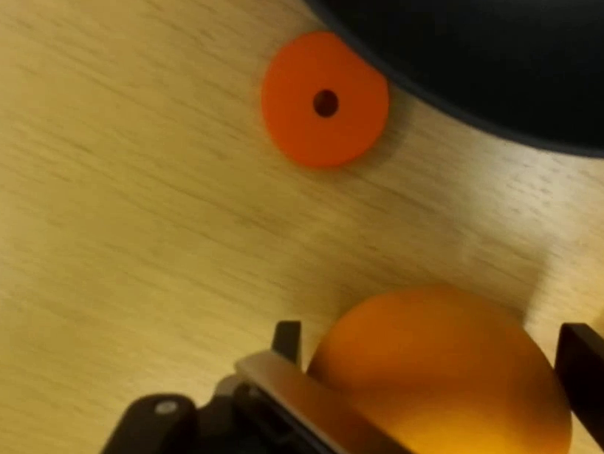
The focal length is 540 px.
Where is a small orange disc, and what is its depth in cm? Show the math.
Pixel: (326, 100)
Endpoints: (272, 61), (370, 146)
Span in pixels = √((370 - 272)² + (146 - 61)²) = 130 px
Actual span ≈ 3.6 cm
Distance from the camera = focal length × actual span / span in pixels = 540 × 3.6 / 130 = 15.0 cm
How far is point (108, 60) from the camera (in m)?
0.163
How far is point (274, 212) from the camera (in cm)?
17.3
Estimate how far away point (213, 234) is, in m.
0.176
